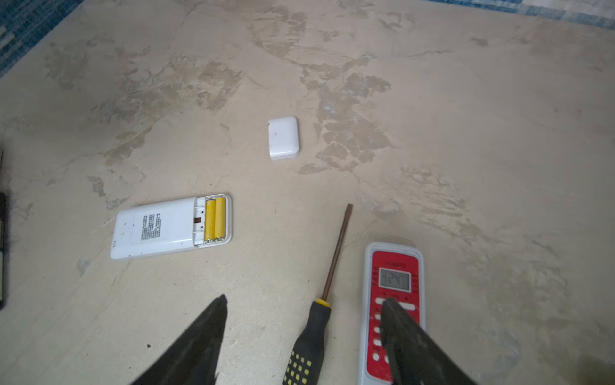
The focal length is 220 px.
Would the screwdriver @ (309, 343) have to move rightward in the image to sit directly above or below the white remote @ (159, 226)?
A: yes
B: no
B
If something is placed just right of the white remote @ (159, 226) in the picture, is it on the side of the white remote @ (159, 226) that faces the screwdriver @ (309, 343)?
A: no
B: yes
B
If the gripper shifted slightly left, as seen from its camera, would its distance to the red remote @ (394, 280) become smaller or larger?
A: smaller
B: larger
B
